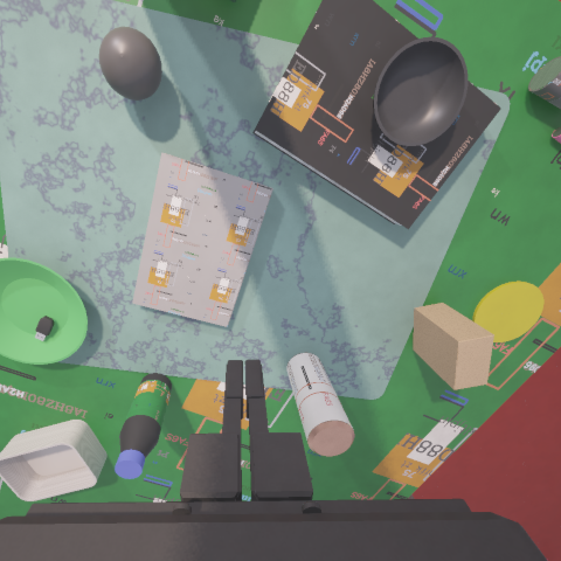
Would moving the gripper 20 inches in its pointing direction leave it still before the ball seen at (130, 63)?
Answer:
No
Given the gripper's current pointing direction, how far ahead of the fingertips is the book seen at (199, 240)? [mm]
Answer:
237 millimetres
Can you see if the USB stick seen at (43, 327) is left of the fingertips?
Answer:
Yes
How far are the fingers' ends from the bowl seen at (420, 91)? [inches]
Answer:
12.9 inches
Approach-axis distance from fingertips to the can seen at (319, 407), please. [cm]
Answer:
13.9 centimetres
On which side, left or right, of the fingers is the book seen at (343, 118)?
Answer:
Right
